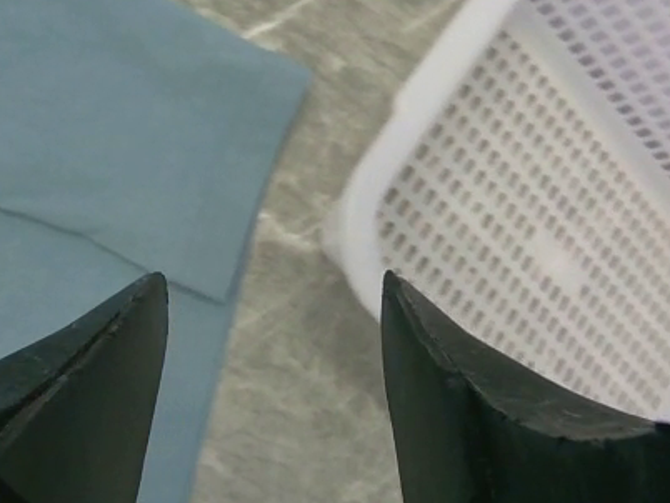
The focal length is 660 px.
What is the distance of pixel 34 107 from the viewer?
0.267 metres

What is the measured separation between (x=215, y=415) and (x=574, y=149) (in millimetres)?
266

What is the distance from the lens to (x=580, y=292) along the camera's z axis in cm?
40.9

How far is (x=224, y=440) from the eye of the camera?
1.008 ft

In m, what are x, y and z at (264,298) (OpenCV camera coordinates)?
(-0.034, 0.023, 0.317)

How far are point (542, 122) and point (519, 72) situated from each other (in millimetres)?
33

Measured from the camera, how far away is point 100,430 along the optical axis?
0.099 m

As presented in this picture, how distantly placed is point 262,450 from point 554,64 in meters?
0.278

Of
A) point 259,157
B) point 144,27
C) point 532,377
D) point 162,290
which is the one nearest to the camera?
point 532,377

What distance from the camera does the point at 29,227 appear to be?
267 mm

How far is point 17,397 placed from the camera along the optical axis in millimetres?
79

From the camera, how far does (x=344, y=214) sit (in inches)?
8.82

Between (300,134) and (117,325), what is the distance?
0.759 feet

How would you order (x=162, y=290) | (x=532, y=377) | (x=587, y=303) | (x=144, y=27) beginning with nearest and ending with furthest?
(x=532, y=377), (x=162, y=290), (x=144, y=27), (x=587, y=303)

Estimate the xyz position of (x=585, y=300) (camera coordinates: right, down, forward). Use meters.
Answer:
(0.152, 0.029, 0.410)

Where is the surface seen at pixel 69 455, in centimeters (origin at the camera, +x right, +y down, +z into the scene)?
(-3.5, 2.7, 8.6)

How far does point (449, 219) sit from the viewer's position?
0.362m

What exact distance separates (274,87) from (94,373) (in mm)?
245

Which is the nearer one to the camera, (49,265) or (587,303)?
(49,265)

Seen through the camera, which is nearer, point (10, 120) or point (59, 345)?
point (59, 345)

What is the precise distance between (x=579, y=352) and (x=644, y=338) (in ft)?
0.197

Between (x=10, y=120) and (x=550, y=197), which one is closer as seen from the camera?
(x=10, y=120)

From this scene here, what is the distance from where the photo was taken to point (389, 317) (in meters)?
0.135
